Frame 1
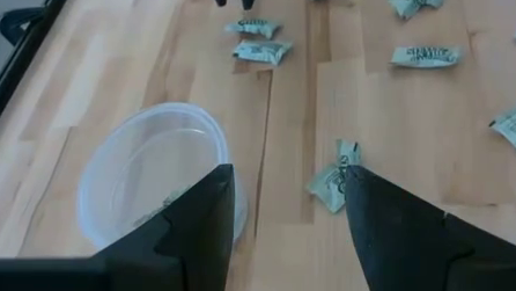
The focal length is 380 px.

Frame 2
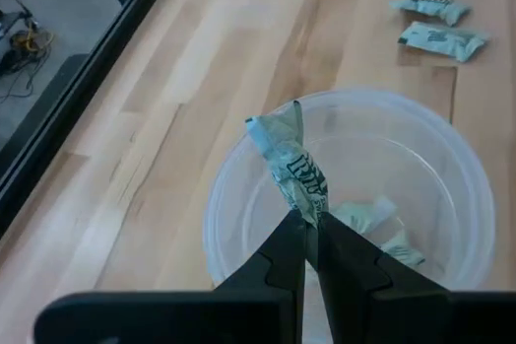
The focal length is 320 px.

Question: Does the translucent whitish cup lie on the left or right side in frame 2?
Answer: Right.

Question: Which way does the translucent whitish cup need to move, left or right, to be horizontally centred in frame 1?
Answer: Right.

